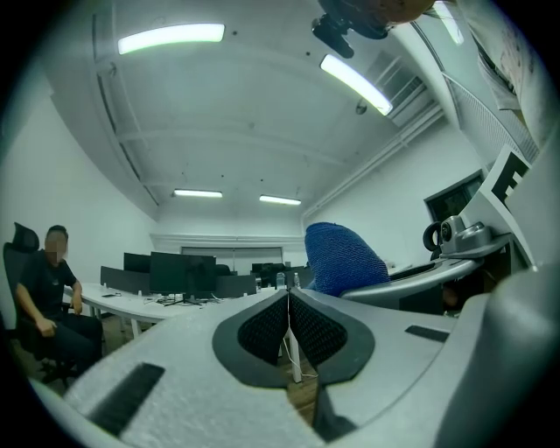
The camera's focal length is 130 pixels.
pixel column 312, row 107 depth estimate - 1.81 m
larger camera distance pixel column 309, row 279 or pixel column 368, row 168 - Pixel column 368, row 168
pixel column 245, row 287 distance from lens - 1.33 m
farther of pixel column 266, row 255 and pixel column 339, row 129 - Pixel column 266, row 255
